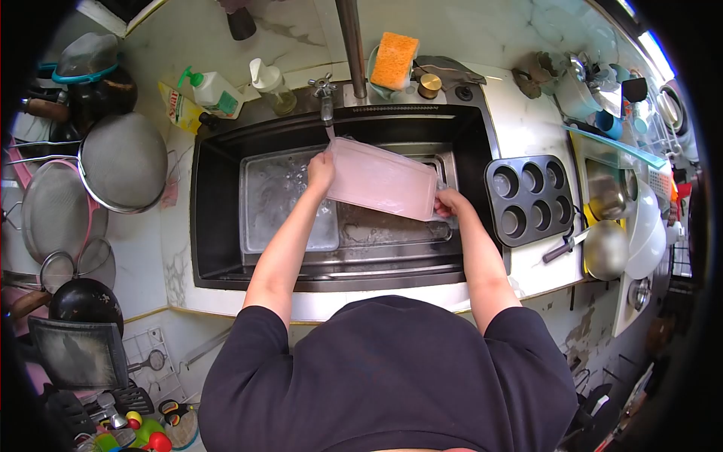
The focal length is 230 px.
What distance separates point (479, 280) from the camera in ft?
1.174

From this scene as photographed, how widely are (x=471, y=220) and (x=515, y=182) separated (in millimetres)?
141

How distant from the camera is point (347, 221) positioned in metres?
0.663

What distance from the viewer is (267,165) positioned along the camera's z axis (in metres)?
0.682

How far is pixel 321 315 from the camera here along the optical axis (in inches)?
17.02

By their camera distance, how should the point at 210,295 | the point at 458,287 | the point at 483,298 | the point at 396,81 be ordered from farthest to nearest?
the point at 210,295 → the point at 458,287 → the point at 396,81 → the point at 483,298

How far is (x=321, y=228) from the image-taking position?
64.7 cm

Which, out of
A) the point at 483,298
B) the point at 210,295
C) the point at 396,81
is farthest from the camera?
the point at 210,295

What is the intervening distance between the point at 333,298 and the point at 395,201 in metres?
0.279

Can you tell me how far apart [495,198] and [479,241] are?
0.092m

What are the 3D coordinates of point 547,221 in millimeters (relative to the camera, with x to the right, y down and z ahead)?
(449, -20, 398)

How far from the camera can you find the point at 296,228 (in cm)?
39.6

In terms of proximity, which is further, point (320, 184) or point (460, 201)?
point (460, 201)

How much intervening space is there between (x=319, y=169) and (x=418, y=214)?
0.280m

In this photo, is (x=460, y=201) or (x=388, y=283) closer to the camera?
(x=388, y=283)

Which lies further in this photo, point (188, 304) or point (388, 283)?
point (188, 304)

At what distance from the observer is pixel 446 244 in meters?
0.627

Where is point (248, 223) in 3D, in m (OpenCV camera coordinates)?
(-0.337, -0.022, 0.685)

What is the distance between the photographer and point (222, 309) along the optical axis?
0.477 m

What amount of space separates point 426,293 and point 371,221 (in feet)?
0.966

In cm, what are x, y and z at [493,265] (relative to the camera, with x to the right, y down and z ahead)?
(24.8, 6.2, 35.3)

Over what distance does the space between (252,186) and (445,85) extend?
0.629 meters

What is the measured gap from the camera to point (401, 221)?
65.1 centimetres
